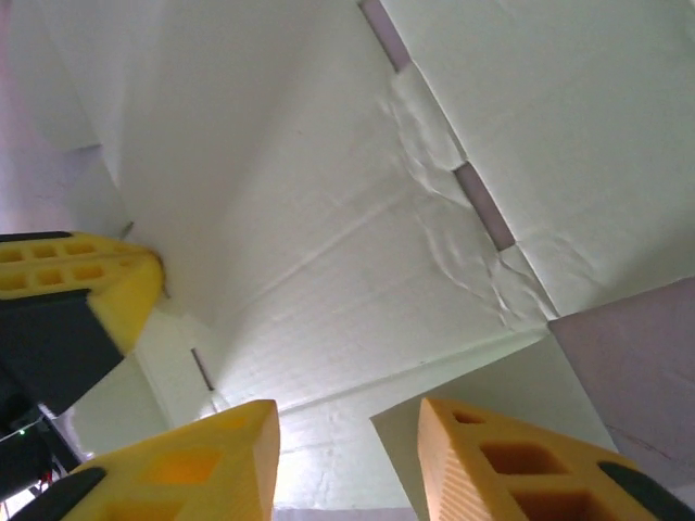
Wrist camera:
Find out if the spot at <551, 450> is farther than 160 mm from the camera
No.
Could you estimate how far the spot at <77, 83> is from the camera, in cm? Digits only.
19.5
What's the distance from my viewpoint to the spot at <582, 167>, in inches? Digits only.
3.0
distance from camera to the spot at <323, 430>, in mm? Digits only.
143
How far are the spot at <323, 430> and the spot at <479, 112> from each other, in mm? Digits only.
110
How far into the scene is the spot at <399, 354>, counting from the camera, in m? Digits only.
0.115
